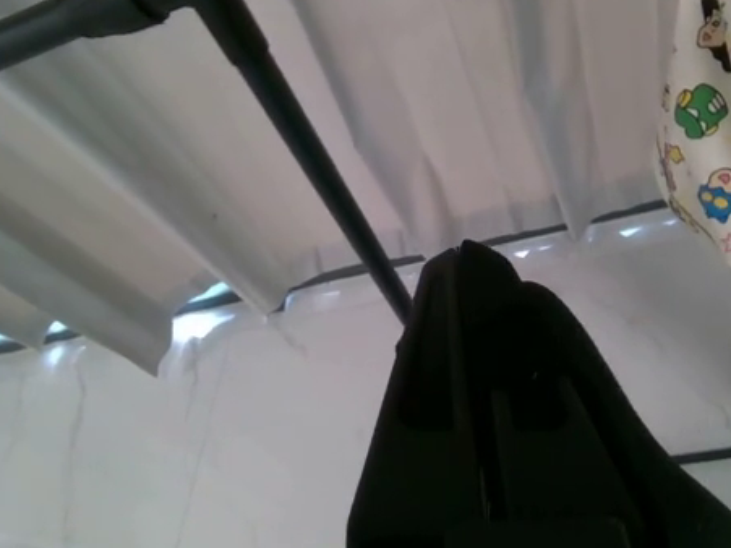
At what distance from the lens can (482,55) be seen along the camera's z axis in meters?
1.08

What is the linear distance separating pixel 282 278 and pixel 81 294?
0.55 m

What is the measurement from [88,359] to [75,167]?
2.645 feet

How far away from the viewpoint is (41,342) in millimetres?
2027

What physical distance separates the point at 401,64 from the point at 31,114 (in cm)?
75.4

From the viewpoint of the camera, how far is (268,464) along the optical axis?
1.39 meters

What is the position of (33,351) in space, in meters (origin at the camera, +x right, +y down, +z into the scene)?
(-1.212, 0.285, 2.044)

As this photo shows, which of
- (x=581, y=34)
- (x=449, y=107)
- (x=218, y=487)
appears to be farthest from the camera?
(x=218, y=487)

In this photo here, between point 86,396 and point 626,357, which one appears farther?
point 86,396

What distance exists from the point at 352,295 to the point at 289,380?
1.008 feet

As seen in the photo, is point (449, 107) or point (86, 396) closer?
point (449, 107)

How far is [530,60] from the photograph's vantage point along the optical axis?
1.07 m

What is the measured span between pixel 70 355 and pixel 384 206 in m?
1.29

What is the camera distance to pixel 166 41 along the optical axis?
108.1 centimetres

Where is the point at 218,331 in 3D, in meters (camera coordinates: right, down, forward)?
(-0.465, 0.186, 1.737)

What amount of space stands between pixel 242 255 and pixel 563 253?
0.90m

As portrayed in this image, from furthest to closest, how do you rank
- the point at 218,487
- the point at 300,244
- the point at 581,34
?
the point at 300,244
the point at 218,487
the point at 581,34

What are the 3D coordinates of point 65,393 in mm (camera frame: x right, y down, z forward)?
(-992, 399, 1845)

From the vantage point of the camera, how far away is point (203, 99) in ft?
3.93

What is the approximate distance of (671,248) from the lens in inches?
50.15

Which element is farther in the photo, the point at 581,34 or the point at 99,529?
the point at 99,529

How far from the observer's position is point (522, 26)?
3.337 ft

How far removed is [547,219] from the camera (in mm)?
1416
